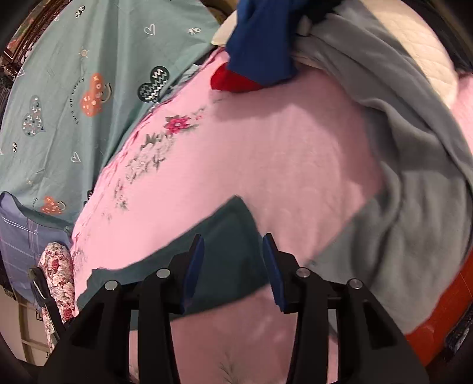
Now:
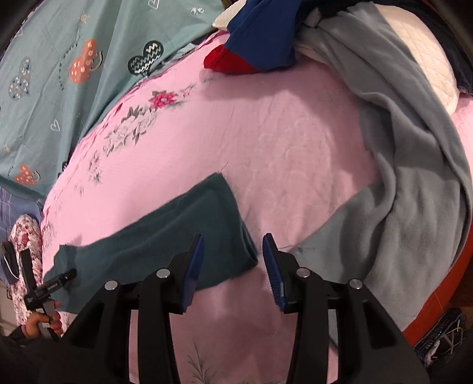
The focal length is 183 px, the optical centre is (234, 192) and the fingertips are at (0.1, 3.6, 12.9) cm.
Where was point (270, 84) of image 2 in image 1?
[277, 99]
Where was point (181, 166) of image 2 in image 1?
[202, 190]
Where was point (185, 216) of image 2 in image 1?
[210, 239]
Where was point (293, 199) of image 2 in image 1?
[308, 215]
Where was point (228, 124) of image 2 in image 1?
[241, 146]
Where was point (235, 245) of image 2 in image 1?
[255, 264]
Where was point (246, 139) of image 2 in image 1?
[260, 160]
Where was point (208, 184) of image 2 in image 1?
[229, 207]
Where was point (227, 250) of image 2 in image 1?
[247, 268]
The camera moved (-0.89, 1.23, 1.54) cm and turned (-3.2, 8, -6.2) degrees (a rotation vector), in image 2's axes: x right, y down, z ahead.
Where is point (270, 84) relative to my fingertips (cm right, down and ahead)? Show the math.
In image 1: (277, 99)
Lens distortion: too large to triangulate
Depth ≈ 26.0 cm
Right of the camera ≈ 6.0 cm
Down from the camera ≈ -18.0 cm
Offset = (right, down, depth) − fingertips = (6.0, -18.0, 26.0) − (0.1, 3.6, 12.9) = (5.9, -21.6, 13.1) cm
Between the fingers? no
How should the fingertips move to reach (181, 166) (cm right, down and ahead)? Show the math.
In image 1: (202, 190)
Lens distortion: small
Without the rotation = (202, 190) rotated by (3.2, -8, 6.2) degrees = (176, 175)
Disparity in y = 175 − 166 = 9 px, too small to triangulate
Depth ≈ 23.7 cm
Right of the camera ≈ -7.1 cm
Down from the camera ≈ -3.6 cm
Offset = (right, down, depth) − fingertips = (-7.1, -3.6, 23.7) − (0.1, 3.6, 12.9) = (-7.2, -7.2, 10.8) cm
Between the fingers? no
